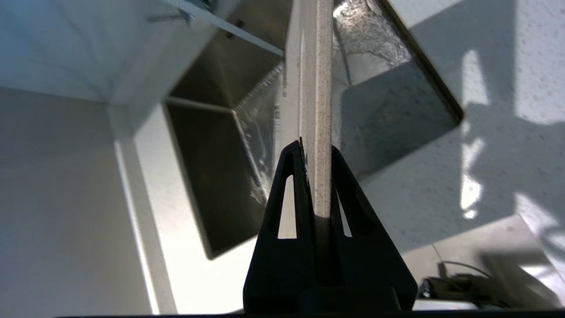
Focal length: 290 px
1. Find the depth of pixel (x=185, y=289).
Roughly 569 mm
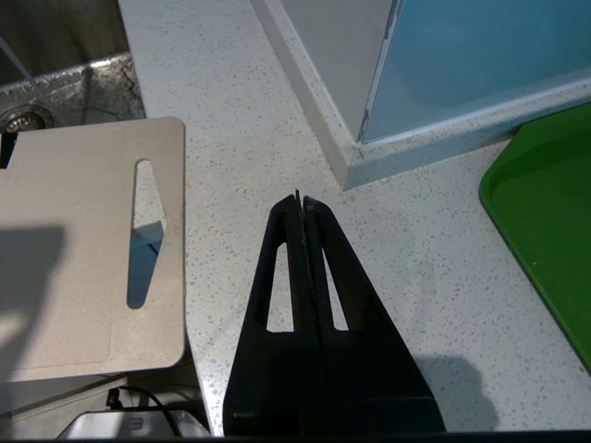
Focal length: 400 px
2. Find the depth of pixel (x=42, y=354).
Roughly 303 mm
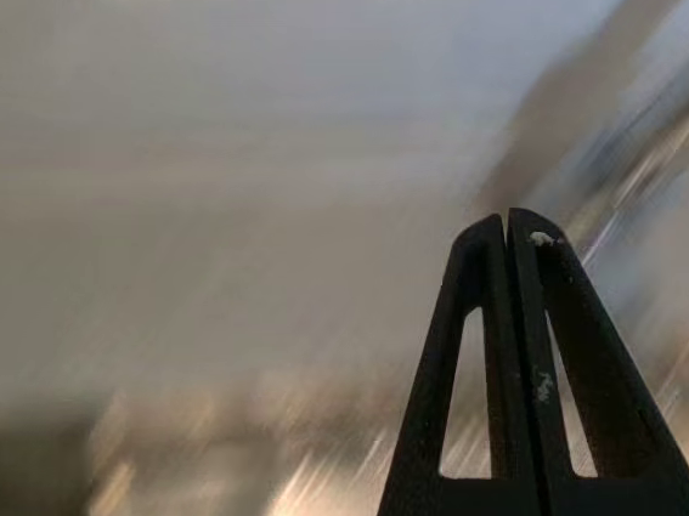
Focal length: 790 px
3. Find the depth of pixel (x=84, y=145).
Roughly 359 mm
